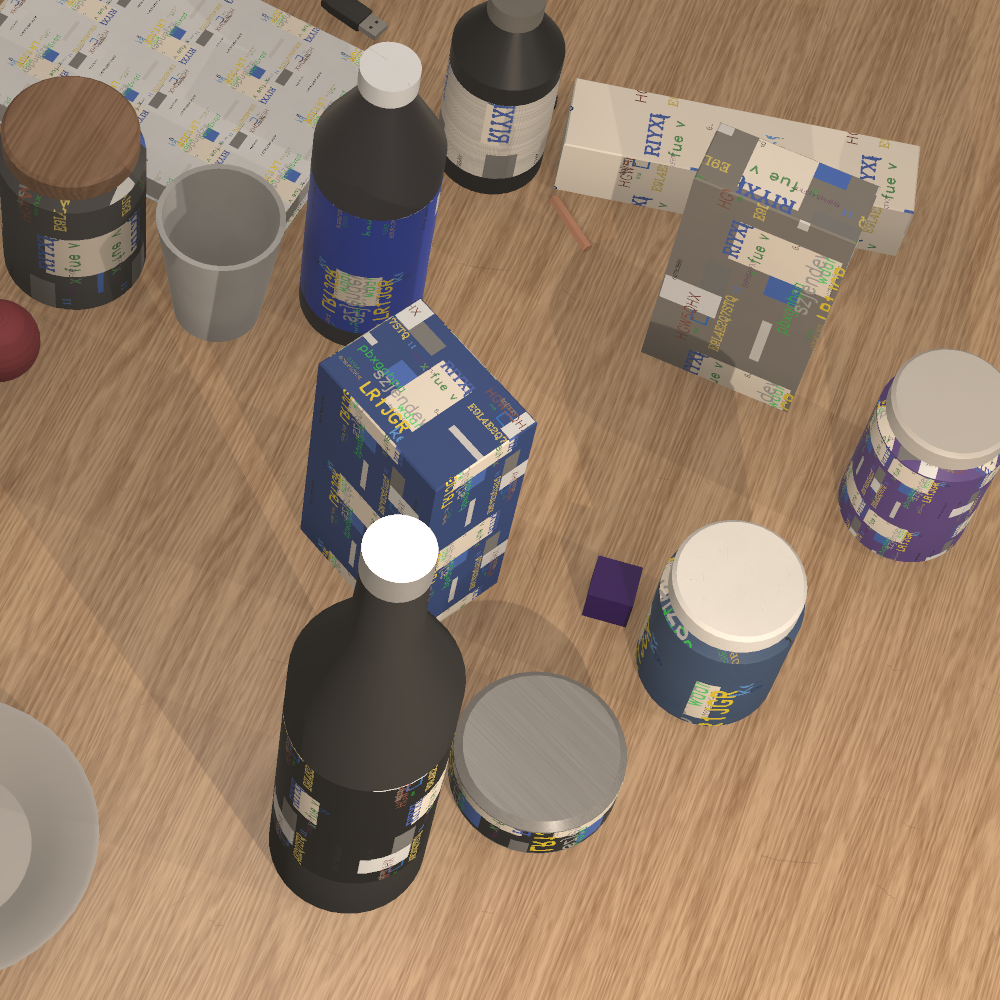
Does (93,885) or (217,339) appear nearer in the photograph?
(93,885)

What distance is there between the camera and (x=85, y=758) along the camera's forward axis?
130.8cm

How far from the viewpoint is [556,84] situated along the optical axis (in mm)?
1440

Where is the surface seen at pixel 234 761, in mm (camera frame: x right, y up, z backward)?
(-130, -128, -1316)

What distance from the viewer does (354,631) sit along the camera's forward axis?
1.087 meters

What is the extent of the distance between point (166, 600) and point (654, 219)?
1.183 feet

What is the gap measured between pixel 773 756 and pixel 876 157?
1.163 ft

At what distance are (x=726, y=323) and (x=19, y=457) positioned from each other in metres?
0.373

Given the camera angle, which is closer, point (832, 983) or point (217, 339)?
point (832, 983)

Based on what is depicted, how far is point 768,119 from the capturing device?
1.494 m

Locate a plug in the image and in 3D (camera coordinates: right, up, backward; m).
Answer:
(356, 16), at (-0.082, 0.276, -1.538)

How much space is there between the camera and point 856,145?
58.74 inches

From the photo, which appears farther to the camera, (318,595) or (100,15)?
(100,15)

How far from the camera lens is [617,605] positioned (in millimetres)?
1359

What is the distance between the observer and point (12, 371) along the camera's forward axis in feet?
4.530

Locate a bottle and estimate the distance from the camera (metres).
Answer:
(371, 198), 1.320 metres

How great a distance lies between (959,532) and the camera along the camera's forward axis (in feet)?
4.593

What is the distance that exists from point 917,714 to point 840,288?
259 mm

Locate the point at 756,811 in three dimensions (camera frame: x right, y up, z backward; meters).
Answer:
(0.127, -0.155, -1.336)
